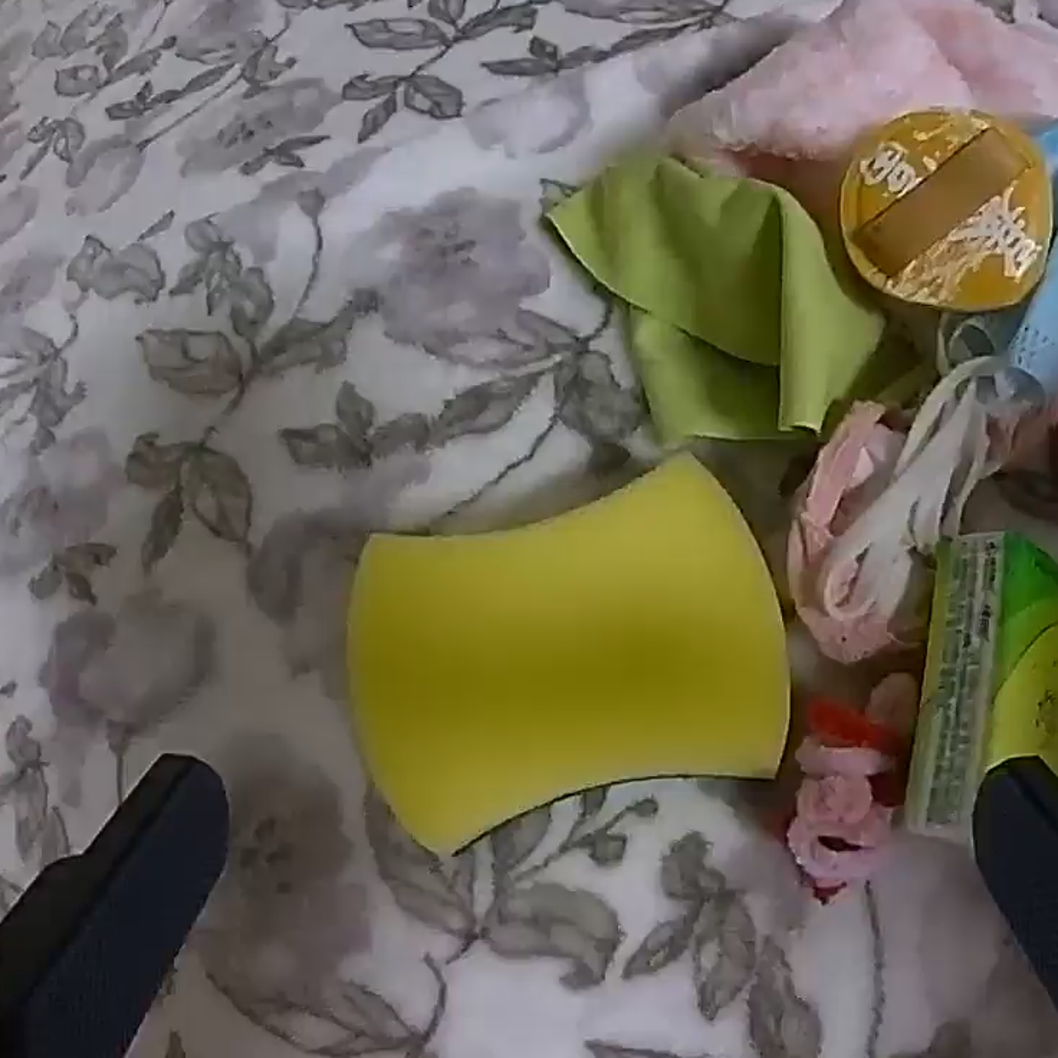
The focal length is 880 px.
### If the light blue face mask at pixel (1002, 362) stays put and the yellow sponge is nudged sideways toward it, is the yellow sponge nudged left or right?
right

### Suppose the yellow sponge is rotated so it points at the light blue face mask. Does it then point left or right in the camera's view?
right

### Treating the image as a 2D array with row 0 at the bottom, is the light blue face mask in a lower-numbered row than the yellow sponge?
no

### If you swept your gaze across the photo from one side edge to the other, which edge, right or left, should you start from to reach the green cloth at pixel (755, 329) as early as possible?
right

